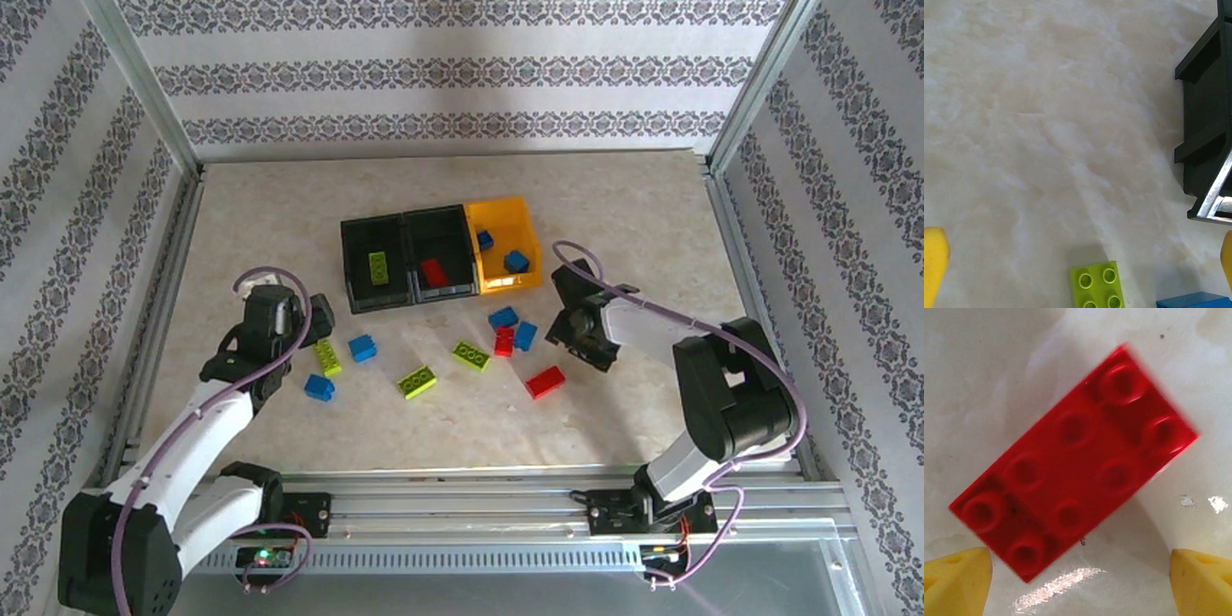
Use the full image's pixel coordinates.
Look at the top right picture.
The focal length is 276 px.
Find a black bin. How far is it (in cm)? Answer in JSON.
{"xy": [1206, 105], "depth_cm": 22.3}
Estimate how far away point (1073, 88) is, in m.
0.25
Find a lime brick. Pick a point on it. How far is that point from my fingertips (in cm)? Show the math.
Where the fingertips would meet: at (1085, 242), depth ≈ 9.4 cm
Lime brick: at (1096, 285), depth ≈ 17.6 cm
Ahead = object depth - fingertip depth = 17.6 - 9.4 = 8.2 cm
Right of the fingertips ≈ 0.8 cm
Down from the fingertips ≈ 5.7 cm
Straight-line distance = sqrt(ahead^2 + right^2 + down^2) = sqrt(8.2^2 + 0.8^2 + 5.7^2) = 10.0 cm
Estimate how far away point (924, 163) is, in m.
0.20
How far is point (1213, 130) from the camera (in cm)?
18.9
